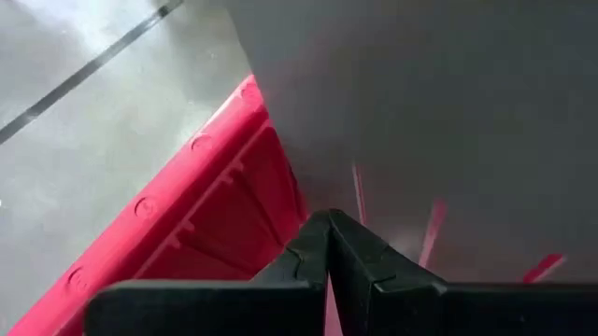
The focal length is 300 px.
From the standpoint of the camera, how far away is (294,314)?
0.114ft

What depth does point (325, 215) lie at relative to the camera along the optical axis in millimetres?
98

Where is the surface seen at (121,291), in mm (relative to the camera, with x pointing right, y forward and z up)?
(-21, 34, -14)

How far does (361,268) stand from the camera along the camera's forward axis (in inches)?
2.57

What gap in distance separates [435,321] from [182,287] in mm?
31

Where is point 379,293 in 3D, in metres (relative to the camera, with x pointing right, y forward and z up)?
(0.015, 0.056, -0.023)

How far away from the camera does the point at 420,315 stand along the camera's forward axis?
0.137 ft

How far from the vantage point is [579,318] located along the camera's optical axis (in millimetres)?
36

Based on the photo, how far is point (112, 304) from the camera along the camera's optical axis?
0.034 m

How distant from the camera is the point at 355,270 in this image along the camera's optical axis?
7.0 centimetres

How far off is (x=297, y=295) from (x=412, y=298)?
0.78 inches

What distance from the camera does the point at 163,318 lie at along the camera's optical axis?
0.035m

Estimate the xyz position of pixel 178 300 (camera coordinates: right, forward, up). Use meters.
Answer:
(-0.014, 0.034, -0.015)

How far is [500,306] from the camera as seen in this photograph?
35 mm
